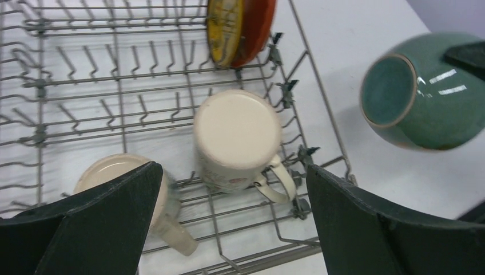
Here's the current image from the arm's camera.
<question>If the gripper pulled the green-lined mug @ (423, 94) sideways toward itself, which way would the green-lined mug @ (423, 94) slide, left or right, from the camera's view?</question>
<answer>left</answer>
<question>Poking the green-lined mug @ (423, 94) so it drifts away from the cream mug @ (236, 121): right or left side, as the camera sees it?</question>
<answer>left</answer>
